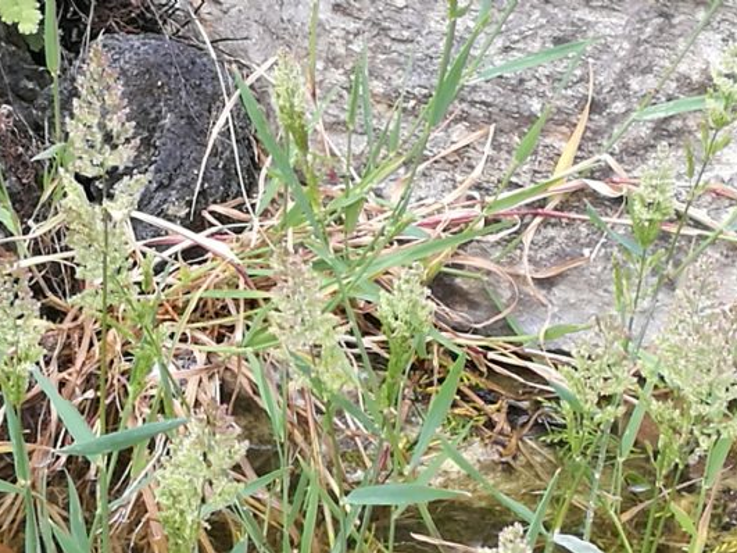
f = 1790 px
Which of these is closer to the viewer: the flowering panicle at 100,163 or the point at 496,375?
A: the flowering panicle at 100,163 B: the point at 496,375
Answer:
A: the flowering panicle at 100,163
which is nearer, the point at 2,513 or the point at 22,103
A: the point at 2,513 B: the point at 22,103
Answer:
A: the point at 2,513
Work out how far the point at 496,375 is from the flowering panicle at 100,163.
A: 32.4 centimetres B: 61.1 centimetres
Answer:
A: 32.4 centimetres
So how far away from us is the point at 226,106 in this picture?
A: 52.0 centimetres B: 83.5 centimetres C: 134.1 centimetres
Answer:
B: 83.5 centimetres
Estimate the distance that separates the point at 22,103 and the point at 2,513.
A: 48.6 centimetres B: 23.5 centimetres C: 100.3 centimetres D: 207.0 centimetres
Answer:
B: 23.5 centimetres
